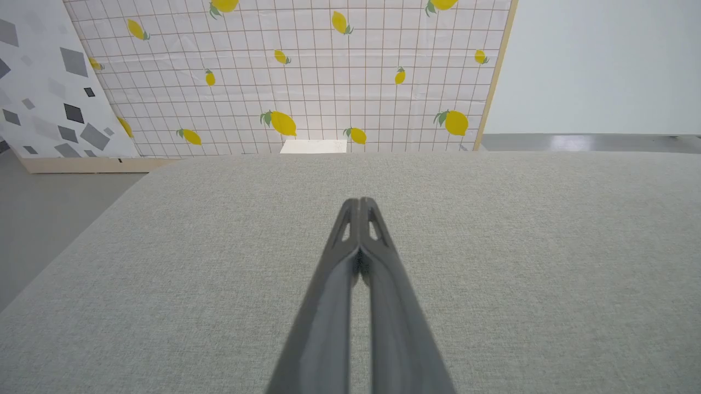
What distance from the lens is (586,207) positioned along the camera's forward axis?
0.309m

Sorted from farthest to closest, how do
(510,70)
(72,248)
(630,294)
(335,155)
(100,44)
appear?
(510,70) > (100,44) > (335,155) > (72,248) > (630,294)

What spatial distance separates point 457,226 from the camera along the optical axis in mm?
291

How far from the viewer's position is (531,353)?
0.189 m

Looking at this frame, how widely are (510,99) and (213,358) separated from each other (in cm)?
121.6

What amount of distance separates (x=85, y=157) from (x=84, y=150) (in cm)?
4.1

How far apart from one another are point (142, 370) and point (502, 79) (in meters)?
1.214

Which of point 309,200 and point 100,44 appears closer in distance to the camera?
point 309,200

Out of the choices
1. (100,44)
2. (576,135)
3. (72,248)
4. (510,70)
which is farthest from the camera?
(576,135)

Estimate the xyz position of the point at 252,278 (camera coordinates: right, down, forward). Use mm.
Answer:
(-89, 84, 247)

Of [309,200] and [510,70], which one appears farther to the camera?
[510,70]

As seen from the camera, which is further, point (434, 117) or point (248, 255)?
point (434, 117)

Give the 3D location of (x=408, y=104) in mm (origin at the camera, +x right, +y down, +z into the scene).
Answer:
(199, -279, 887)

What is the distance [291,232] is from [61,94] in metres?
1.152

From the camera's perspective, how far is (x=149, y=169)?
1061mm

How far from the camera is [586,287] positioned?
0.227 meters

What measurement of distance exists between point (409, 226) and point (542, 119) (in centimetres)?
112.9

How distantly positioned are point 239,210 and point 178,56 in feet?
2.470

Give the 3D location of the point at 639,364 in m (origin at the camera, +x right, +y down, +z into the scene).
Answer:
(0.210, 0.127, 0.177)

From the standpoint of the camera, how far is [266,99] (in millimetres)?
890

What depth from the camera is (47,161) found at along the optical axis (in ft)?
3.464

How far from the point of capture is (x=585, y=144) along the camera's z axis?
114.7 centimetres

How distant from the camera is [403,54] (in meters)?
0.797
